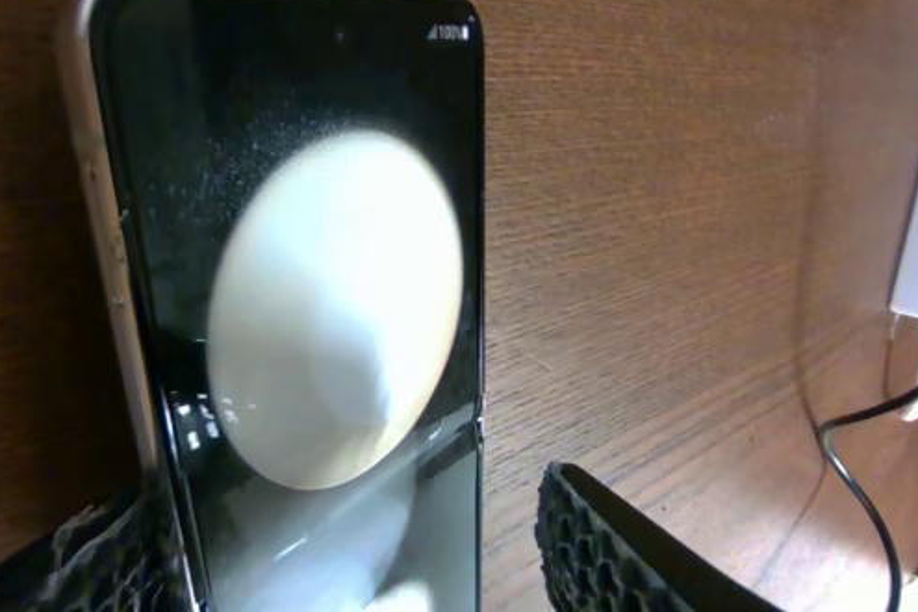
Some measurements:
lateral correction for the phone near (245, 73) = left
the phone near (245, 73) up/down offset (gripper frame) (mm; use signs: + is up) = 62
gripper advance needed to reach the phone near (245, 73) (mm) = 8
